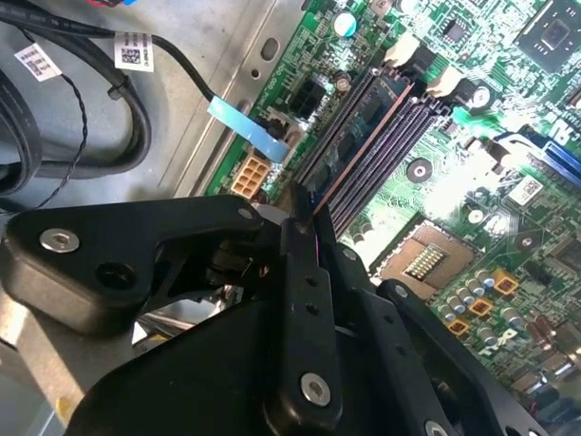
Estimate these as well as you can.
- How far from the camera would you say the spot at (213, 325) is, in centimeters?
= 7.7
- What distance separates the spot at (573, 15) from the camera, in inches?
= 5.6
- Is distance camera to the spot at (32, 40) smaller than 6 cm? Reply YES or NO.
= NO
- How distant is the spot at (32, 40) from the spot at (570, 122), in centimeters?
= 22.5
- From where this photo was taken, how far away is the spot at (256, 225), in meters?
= 0.111
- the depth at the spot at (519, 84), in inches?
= 6.1
